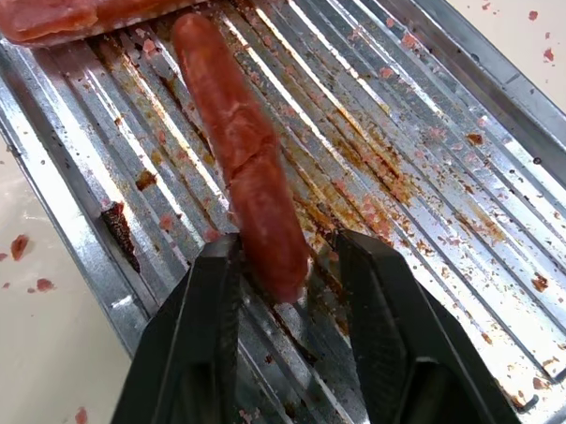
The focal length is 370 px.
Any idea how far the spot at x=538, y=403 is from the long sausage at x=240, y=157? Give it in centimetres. around 10.1 centimetres
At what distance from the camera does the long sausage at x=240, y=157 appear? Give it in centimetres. around 10.0 centimetres
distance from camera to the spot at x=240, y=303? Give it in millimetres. around 97 millimetres
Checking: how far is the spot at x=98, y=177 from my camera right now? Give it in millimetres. around 105 millimetres
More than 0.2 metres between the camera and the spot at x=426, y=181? no
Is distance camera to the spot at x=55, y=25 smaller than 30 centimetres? yes
